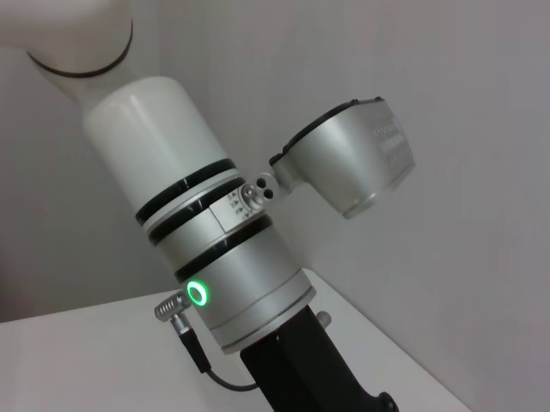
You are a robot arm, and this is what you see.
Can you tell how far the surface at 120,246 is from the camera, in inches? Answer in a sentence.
Looking through the camera, the surface at 120,246 is about 45.2 in away.
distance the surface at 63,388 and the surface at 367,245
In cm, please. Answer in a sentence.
The direct distance between the surface at 63,388 and the surface at 367,245 works out to 44.2 cm.
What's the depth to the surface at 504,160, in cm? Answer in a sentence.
Measured from the camera, the surface at 504,160 is 54.7 cm away.
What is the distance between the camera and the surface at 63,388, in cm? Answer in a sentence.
From where the picture was taken, the surface at 63,388 is about 59.6 cm away.
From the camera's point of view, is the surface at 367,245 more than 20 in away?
Yes.
